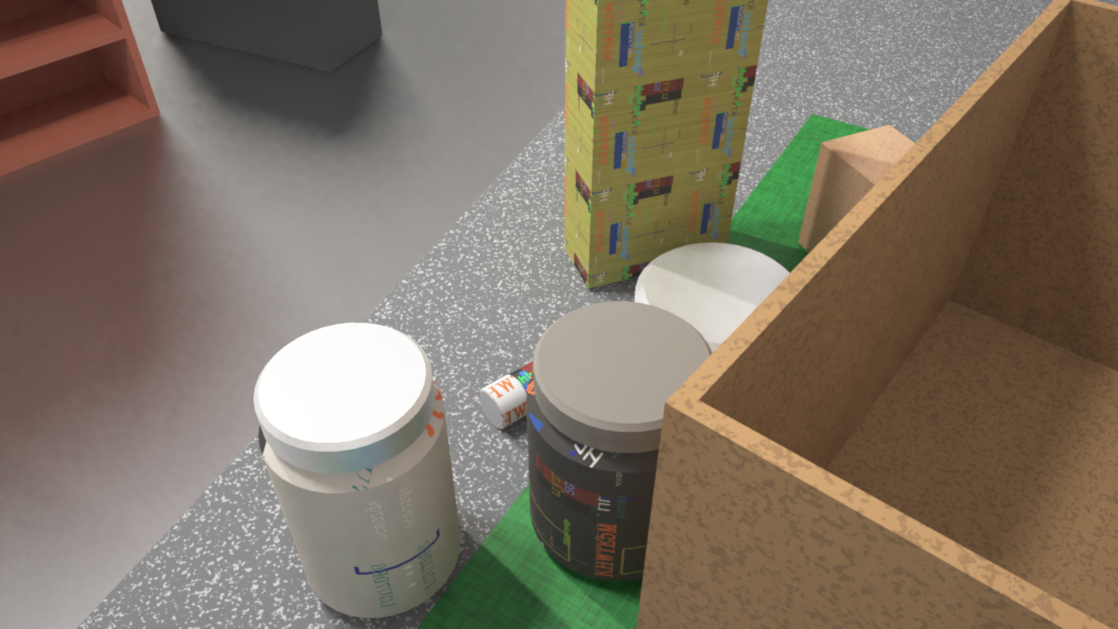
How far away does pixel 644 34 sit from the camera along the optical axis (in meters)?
0.395

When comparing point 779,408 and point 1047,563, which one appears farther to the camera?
point 1047,563

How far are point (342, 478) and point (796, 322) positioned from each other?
150 mm

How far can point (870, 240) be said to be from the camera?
26.4 centimetres

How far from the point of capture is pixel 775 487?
18.8cm

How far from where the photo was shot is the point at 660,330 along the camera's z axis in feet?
1.058

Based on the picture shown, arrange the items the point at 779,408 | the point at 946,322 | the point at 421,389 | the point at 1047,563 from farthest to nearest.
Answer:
the point at 946,322 > the point at 1047,563 > the point at 421,389 > the point at 779,408

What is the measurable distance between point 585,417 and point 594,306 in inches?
2.18

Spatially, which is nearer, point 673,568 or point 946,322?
point 673,568

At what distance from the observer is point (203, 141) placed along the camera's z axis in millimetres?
1788

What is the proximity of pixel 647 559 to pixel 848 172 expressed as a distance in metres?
0.291

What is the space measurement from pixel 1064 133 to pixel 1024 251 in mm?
65

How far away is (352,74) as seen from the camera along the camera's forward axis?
6.582ft

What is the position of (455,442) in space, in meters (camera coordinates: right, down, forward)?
(-0.048, 0.060, 0.408)

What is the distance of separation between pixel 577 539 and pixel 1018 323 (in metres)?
0.277

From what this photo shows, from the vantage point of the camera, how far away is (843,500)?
0.178 metres

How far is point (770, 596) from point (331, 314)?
1.261 meters

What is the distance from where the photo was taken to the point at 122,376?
1.298 metres

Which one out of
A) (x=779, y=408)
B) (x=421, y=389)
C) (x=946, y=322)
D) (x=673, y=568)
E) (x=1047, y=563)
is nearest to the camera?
(x=673, y=568)

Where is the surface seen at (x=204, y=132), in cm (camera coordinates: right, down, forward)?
(-73.8, -37.8, 181.4)

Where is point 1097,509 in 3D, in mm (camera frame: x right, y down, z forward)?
(232, 84, 376)

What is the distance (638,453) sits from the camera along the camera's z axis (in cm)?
30.0
